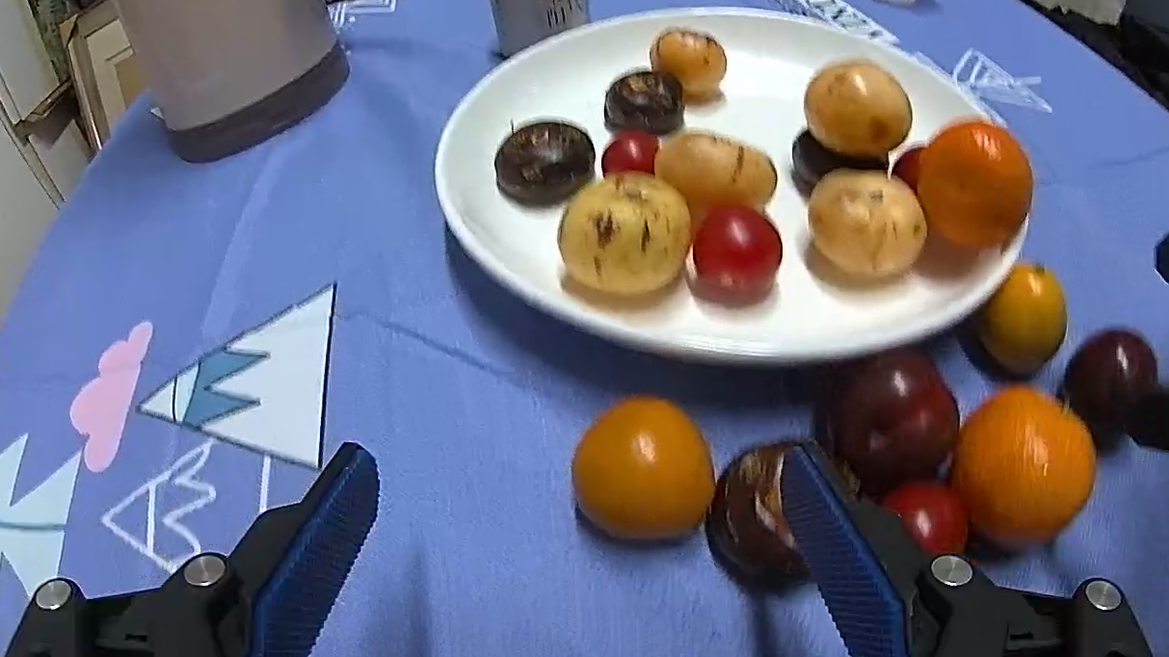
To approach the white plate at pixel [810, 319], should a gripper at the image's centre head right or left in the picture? right
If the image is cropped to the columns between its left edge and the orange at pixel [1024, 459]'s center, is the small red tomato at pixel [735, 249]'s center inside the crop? yes
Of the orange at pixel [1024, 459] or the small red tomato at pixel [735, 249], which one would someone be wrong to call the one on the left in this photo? the orange
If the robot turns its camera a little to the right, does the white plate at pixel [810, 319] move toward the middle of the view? yes
